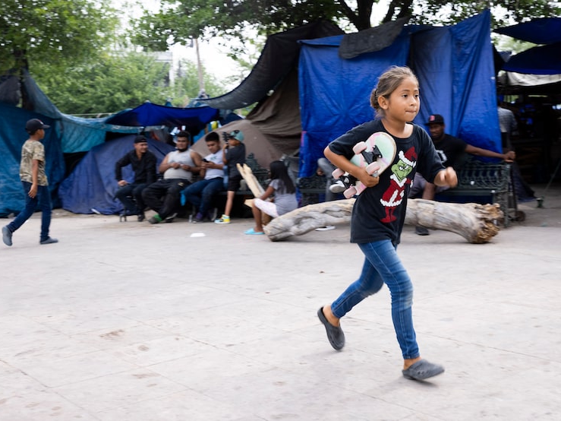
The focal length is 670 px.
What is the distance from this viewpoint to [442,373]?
141 inches

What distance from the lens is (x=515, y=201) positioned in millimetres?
10494

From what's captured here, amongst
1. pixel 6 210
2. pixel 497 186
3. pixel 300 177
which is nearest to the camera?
pixel 497 186

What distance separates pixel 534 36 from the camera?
10571mm

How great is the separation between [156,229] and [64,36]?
655 centimetres

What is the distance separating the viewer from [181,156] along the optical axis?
1343 cm

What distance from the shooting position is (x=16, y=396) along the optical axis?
3.57 meters

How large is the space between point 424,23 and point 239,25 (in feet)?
11.9

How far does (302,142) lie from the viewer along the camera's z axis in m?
11.5

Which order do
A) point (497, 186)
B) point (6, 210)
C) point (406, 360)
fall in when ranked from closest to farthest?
1. point (406, 360)
2. point (497, 186)
3. point (6, 210)

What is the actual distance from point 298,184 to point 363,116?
1705mm

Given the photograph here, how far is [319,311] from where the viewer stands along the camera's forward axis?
4261mm

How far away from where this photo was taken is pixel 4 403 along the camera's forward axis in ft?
11.3

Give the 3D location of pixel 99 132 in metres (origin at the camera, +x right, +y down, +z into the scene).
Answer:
(-4.51, -1.94, 16.66)

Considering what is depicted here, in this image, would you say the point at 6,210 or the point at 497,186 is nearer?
the point at 497,186

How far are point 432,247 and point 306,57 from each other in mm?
4616

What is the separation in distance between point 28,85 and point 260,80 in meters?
6.35

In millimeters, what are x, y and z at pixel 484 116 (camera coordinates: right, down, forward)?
(2997, -1376, 9823)

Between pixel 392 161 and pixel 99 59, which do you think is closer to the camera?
pixel 392 161

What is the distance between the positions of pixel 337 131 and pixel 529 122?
29.0 feet

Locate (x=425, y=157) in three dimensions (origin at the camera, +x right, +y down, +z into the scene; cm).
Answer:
(84, -31, 389)

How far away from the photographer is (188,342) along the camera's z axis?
4505mm

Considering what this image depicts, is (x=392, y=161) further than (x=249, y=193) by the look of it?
No
